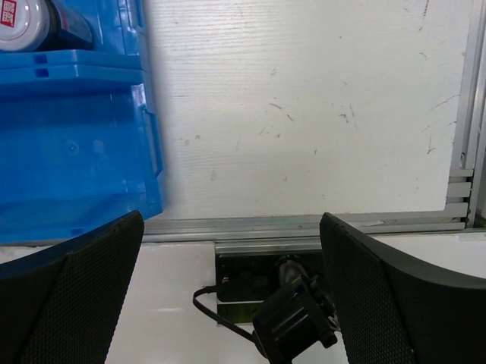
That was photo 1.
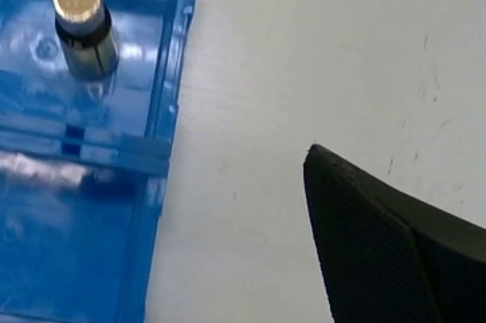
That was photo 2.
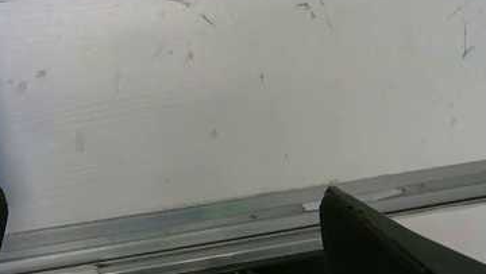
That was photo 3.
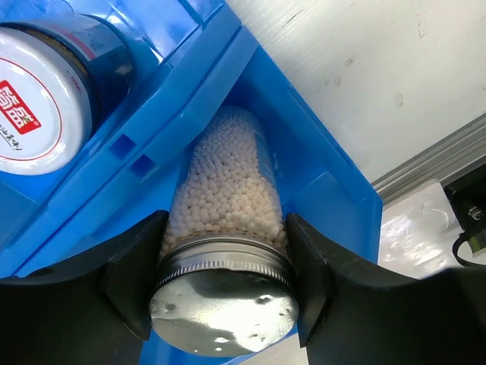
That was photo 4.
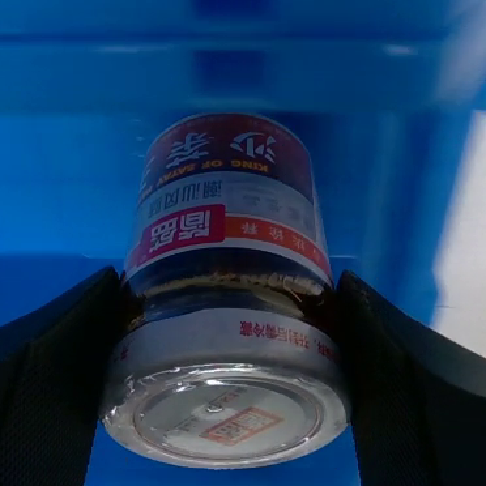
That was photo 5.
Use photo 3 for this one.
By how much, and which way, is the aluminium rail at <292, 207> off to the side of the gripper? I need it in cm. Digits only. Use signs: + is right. +8.5
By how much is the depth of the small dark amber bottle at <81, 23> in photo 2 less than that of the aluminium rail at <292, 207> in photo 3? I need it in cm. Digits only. 8.7
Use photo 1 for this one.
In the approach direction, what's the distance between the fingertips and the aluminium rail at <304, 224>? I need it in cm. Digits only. 13.3
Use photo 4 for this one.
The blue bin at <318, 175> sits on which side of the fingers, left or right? right
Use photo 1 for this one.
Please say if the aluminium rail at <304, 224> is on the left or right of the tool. right
